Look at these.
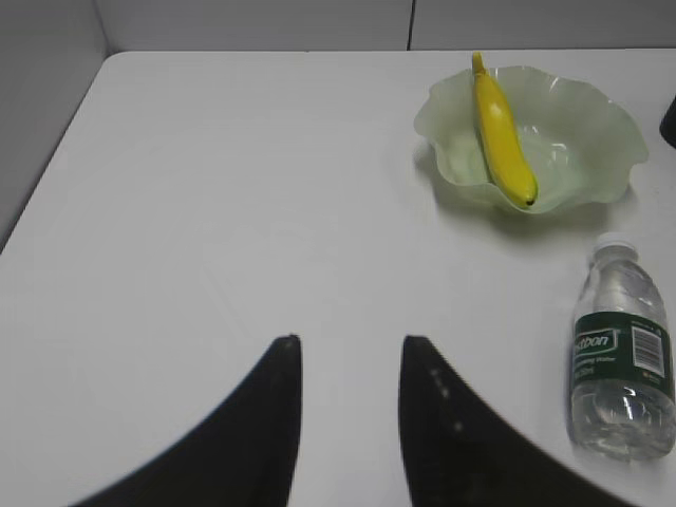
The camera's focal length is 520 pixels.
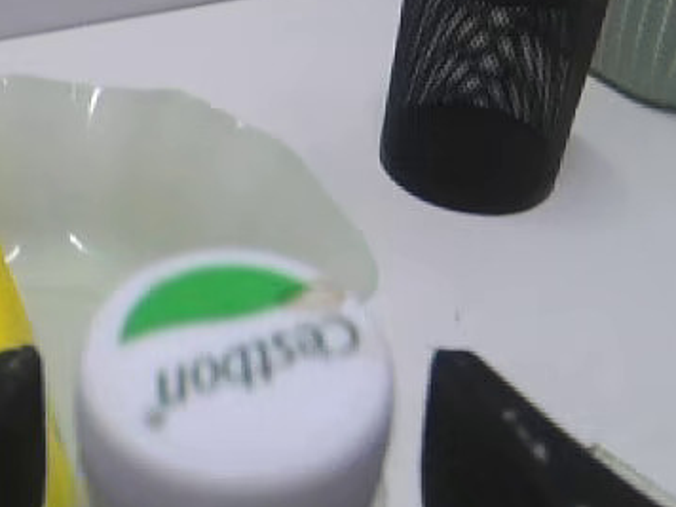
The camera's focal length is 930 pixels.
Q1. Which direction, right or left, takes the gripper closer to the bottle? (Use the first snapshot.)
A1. right

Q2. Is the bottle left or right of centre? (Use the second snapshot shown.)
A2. left

